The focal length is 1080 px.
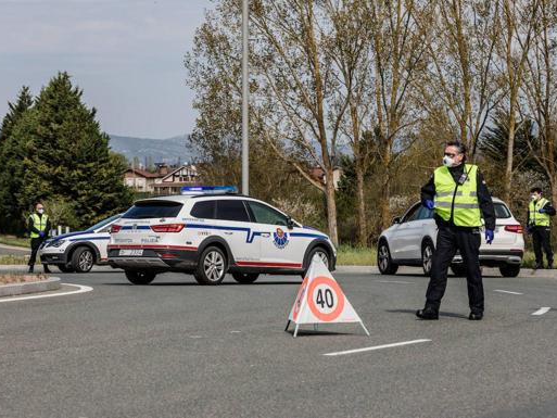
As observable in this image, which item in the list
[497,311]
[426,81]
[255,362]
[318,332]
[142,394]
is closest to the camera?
[142,394]

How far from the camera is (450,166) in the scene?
11803mm

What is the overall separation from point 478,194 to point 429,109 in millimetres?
30254

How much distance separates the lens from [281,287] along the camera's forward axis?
61.2 feet

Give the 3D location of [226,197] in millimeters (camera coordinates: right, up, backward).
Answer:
(-950, 218, -19626)

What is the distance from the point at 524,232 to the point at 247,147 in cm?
1666

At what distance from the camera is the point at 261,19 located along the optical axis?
42.8 metres

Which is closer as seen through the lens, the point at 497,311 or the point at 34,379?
the point at 34,379

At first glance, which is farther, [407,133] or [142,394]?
[407,133]

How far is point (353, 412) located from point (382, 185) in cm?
3806

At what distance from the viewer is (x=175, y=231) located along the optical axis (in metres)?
18.4

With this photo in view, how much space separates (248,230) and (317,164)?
81.7 ft

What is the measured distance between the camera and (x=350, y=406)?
22.0 ft

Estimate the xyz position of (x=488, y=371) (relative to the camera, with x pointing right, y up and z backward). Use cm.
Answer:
(157, -122, -812)

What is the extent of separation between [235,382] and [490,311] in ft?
20.7

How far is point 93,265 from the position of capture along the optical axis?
94.3ft

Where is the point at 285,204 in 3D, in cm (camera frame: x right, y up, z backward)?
(35, 23, -5767)

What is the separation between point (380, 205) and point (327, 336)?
35.8 metres

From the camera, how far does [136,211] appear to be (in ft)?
62.7

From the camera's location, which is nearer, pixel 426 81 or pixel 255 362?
pixel 255 362

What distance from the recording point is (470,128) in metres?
40.9

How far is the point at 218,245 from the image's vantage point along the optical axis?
19.1 m

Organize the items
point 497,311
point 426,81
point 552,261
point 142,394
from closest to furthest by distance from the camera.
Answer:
point 142,394 < point 497,311 < point 552,261 < point 426,81
